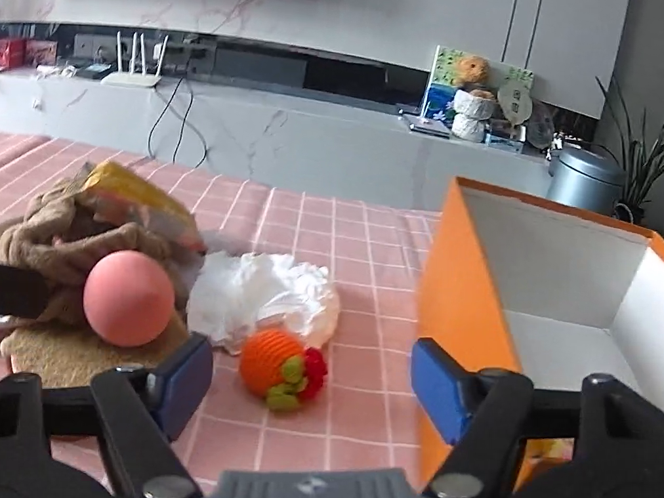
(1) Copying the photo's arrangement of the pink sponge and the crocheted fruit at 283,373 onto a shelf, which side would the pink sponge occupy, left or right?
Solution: left
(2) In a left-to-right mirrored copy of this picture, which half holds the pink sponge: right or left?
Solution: right
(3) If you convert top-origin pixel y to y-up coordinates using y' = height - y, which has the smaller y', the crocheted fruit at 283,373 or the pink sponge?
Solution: the crocheted fruit
